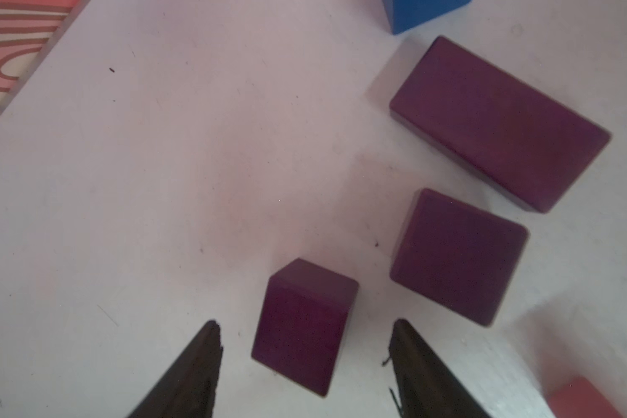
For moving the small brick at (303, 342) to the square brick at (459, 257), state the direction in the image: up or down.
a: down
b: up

b

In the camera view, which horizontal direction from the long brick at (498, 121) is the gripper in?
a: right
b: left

b

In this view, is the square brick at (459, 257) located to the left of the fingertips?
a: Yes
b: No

b

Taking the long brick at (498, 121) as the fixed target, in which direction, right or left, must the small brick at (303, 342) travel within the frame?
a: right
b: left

a

